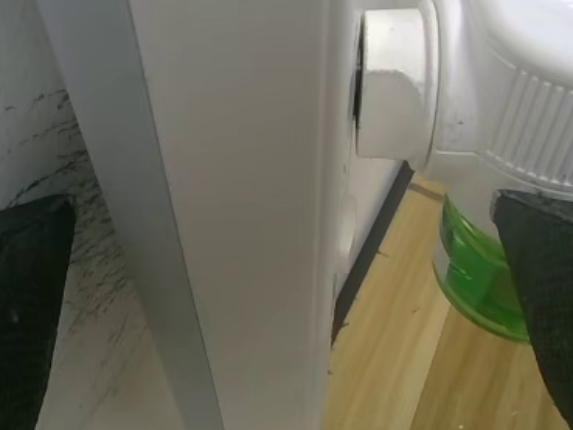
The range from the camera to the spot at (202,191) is 8.0 cm.
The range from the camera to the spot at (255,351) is 10.5 cm.
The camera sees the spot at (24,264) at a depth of 7.9 cm.
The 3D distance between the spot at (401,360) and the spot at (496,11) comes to 29.1 cm.
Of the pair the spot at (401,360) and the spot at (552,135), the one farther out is the spot at (401,360).
